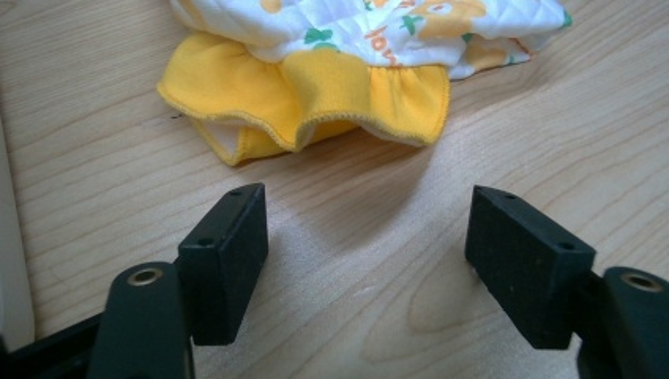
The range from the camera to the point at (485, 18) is 118 millimeters.
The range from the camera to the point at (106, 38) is 156 millimeters.
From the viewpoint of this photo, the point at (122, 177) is 119 millimeters away.
